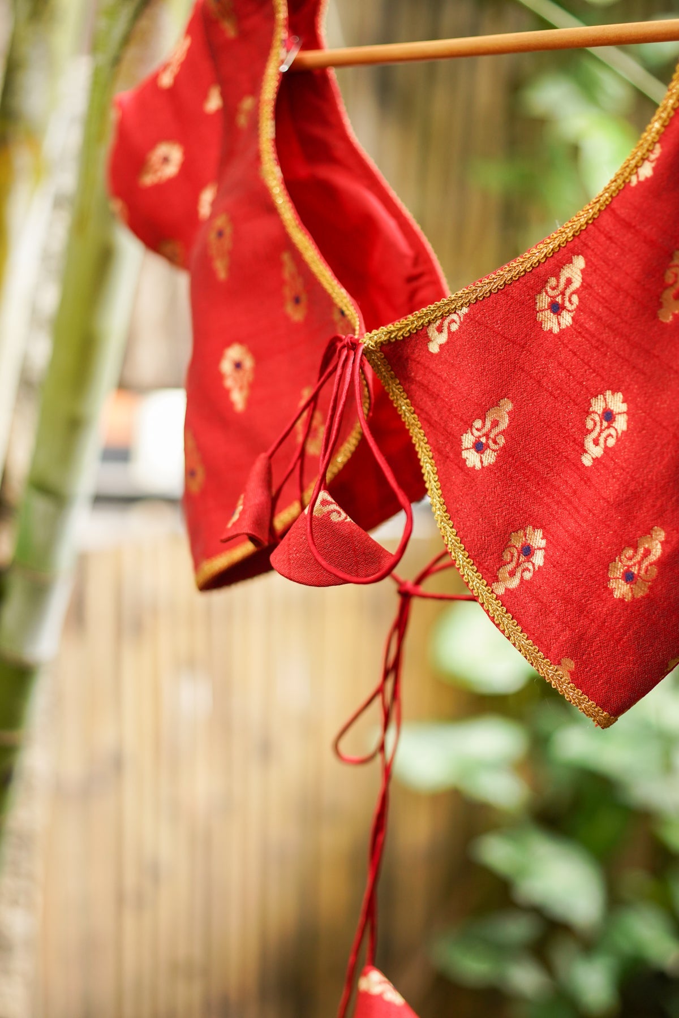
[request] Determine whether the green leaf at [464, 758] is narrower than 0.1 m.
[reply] Yep.
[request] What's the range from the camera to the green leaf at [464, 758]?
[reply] About 1.20 m.
